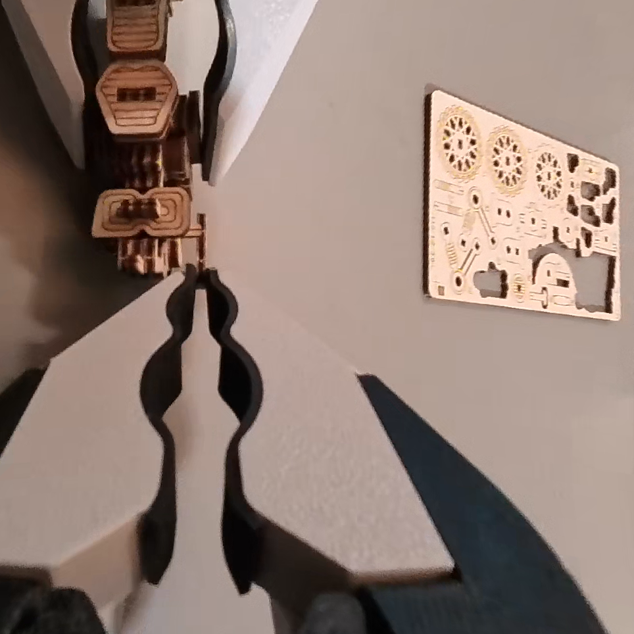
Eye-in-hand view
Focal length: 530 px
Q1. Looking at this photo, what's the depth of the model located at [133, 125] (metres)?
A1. 0.116 metres.

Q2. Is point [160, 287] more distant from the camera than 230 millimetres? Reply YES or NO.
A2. NO.

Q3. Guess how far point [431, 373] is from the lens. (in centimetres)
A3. 24.1 centimetres.

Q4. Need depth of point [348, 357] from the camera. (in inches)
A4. 8.3 inches.

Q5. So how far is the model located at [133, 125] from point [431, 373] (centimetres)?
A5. 16.7 centimetres.

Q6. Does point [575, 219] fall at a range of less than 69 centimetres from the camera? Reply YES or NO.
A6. YES.

